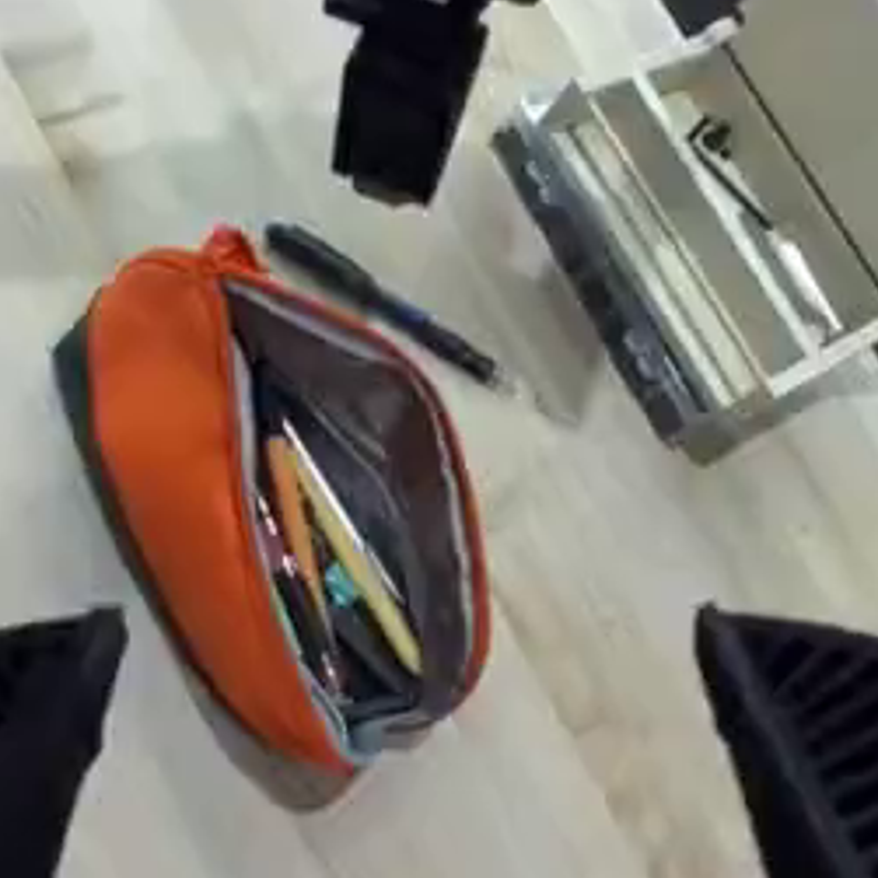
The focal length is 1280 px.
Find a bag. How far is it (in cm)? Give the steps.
Position in the image: (260, 421)
Edges: (168, 249), (414, 740)
Size in the image = √((414 − 168)² + (740 − 249)²) = 549 px
Actual size ≈ 21.8 cm
Depth = focal length × actual size ÷ size in the image = 1280 × 21.8 ÷ 549 = 50.8 cm
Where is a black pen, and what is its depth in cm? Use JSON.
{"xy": [292, 239], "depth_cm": 60.3}
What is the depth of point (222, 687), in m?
0.508
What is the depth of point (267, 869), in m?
0.513
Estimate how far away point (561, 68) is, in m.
0.724
